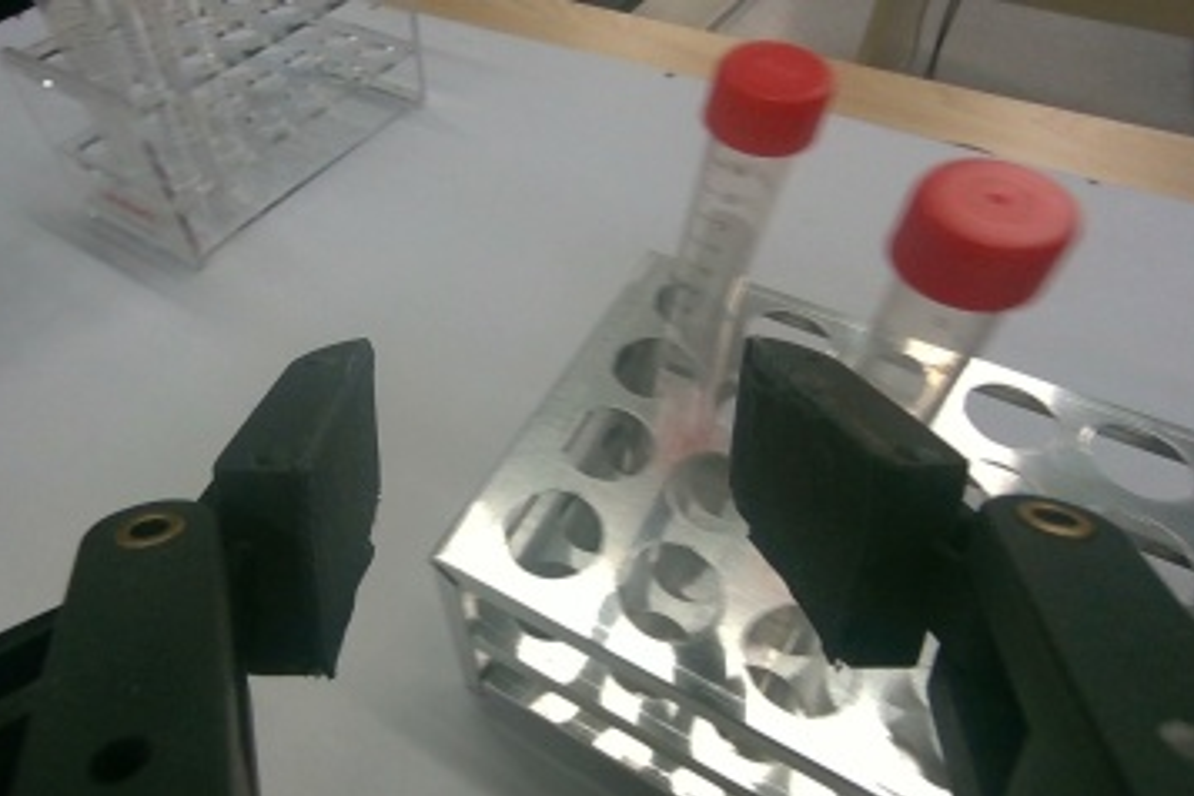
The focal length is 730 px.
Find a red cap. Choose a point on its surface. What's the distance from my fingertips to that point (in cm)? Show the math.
Where the fingertips would meet: pixel (561, 443), depth ≈ 11.2 cm
Red cap: pixel (774, 85), depth ≈ 12.4 cm
Forward = object depth − fingertip depth = 12.4 − 11.2 = 1.2 cm
Right of the fingertips ≈ 3.7 cm
Down from the fingertips ≈ -6.0 cm
Total distance = √(forward² + right² + down²) = √(1.2² + 3.7² + (-6.0)²) = 7.2 cm
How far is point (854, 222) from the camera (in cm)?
30.6
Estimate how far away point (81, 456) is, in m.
0.243
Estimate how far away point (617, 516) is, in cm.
13.9
